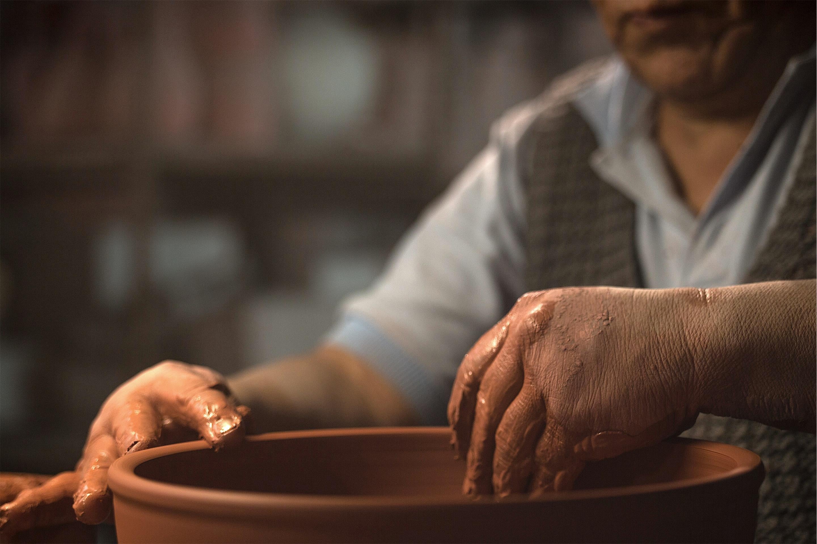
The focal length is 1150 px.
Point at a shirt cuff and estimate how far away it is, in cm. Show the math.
Position in the image: (391, 366)
Opposite edges: (341, 320), (445, 413)
Size in the image = sqrt((445 - 341)**2 + (413 - 320)**2) = 140 px
Real size ~ 12.9 cm
Distance from the camera = focal length * real size / size in the image = 1150 * 12.9 / 140 = 106.0 cm
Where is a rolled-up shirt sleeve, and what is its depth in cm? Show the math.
Position in the image: (447, 279)
Opposite edges: (390, 380), (530, 108)
Size in the image = sqrt((530 - 390)**2 + (380 - 108)**2) = 306 px
Real size ~ 29.0 cm
Distance from the camera = focal length * real size / size in the image = 1150 * 29.0 / 306 = 109.0 cm
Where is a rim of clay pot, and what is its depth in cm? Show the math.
Position in the image: (294, 501)
Opposite edges: (113, 486), (760, 471)
Size in the image = sqrt((760 - 113)**2 + (486 - 471)**2) = 647 px
Real size ~ 30.1 cm
Distance from the camera = focal length * real size / size in the image = 1150 * 30.1 / 647 = 53.5 cm
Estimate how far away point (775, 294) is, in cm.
63.4
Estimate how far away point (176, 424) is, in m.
0.692
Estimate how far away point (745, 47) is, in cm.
83.8
